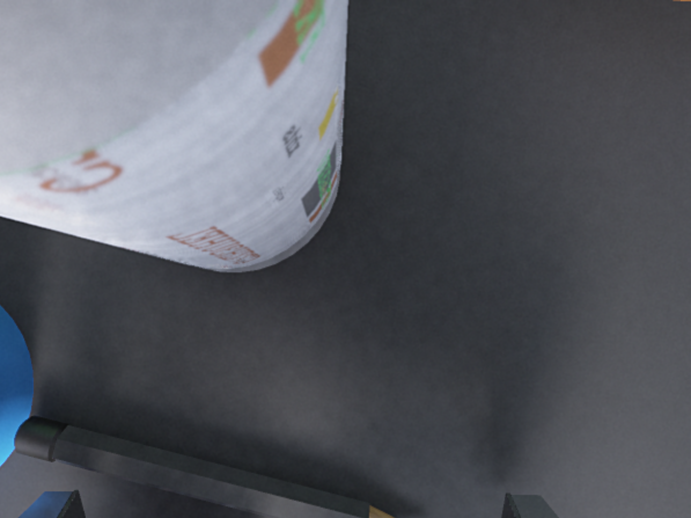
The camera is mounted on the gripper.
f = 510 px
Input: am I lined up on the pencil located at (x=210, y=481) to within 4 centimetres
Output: Yes
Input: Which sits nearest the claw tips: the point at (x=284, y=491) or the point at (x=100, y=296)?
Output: The point at (x=284, y=491)
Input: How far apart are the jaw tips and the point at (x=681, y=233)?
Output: 12.0 centimetres
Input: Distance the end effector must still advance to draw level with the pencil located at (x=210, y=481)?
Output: 0.5 centimetres
